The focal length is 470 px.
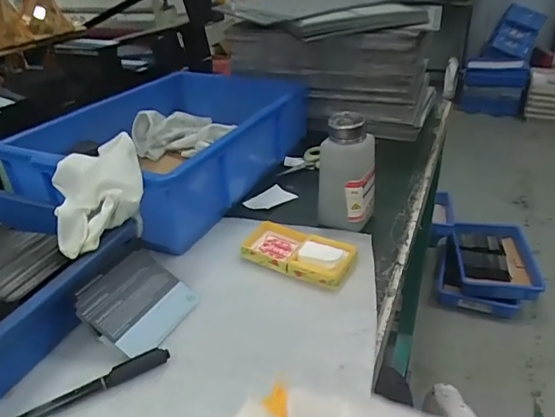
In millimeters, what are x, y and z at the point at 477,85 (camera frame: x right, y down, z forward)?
(1034, -633, 2405)

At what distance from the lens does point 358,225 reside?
513mm

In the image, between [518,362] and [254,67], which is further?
[518,362]

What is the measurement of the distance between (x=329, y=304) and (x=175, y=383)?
146mm

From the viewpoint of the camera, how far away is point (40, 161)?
48.3 cm

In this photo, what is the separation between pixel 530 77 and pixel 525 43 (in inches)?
6.86

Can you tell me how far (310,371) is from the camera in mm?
356

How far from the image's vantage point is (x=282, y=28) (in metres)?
0.635

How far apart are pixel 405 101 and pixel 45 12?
1.990 ft

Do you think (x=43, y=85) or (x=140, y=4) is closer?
(x=43, y=85)

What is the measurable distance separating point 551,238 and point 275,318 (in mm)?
1599

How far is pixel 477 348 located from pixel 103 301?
3.927ft

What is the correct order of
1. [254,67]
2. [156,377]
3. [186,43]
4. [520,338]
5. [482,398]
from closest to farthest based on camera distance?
[156,377] < [254,67] < [186,43] < [482,398] < [520,338]

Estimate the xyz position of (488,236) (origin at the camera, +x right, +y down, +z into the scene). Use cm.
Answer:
(72.1, 9.7, 158.8)

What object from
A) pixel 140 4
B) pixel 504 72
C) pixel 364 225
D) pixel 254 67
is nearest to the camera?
pixel 364 225

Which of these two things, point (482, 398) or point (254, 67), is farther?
point (482, 398)

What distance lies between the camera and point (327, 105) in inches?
29.11

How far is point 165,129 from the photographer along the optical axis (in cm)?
71.5

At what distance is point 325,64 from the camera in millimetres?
669

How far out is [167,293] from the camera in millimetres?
422

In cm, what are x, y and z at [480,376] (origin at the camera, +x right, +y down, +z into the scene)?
(54.4, 44.9, 124.8)

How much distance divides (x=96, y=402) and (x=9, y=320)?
0.276 ft

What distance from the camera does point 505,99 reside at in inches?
94.12
